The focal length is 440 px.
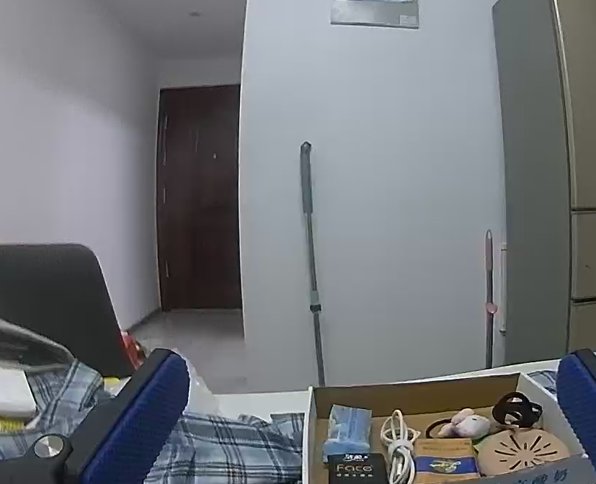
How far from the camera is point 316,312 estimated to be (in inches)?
58.79

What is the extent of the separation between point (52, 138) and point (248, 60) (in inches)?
59.99

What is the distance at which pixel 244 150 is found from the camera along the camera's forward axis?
1511 millimetres

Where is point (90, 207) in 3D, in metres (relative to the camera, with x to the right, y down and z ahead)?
(-1.470, -0.226, 2.867)

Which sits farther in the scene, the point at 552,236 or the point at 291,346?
the point at 291,346

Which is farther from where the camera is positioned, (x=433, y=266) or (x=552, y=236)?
(x=433, y=266)

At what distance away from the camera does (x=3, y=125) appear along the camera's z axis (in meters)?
1.80

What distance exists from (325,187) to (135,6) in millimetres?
2454

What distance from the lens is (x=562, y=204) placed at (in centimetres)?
106.9

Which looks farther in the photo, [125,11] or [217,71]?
[217,71]

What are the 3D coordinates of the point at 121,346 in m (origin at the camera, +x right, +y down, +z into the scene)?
(-0.441, 0.256, 1.012)

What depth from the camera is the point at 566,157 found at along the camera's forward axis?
40.23 inches

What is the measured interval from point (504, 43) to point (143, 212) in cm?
335.2

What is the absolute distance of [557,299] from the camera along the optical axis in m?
1.11

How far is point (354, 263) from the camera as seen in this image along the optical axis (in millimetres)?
1516

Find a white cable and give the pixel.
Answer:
(400,447)

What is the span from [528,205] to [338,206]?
2.107 feet

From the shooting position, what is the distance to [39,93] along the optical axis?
2094 mm
